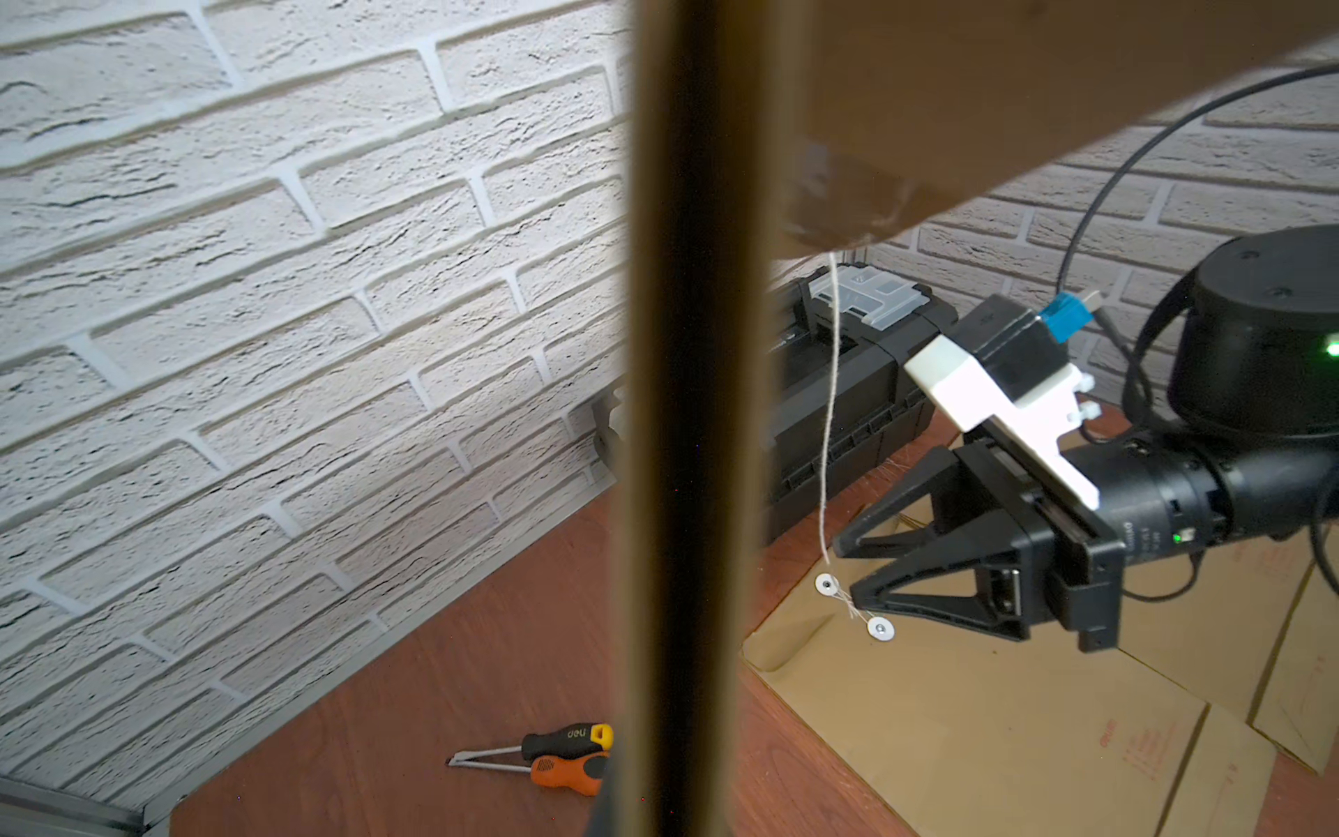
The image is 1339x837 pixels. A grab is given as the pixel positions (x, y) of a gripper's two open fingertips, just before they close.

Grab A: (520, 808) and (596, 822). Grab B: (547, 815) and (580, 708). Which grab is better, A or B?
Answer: B

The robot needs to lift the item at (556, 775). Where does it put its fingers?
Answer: [[551, 804], [575, 716]]

